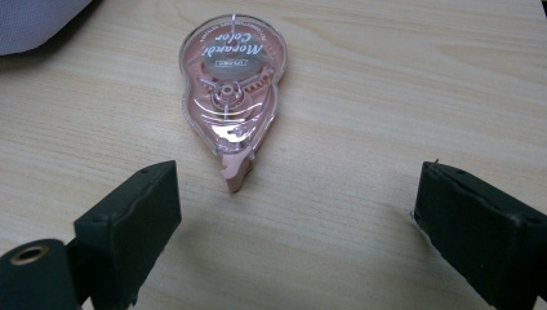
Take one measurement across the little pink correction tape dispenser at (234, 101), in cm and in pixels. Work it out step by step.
Physical size ≈ 3.9 cm
Endpoints: (186, 92), (275, 110)
Size in pixels = sqrt((275 - 186)^2 + (110 - 92)^2) = 91 px
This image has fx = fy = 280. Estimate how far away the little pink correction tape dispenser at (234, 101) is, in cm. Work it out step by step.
Depth = focal length * physical size / size in pixels = 280 * 3.9 / 91 = 12.0 cm
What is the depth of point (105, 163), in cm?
11.9
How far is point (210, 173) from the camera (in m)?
0.115
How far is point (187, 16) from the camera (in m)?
0.168
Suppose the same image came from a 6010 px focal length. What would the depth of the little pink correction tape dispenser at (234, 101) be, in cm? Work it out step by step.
Depth = focal length * physical size / size in pixels = 6010 * 3.9 / 91 = 257.6 cm
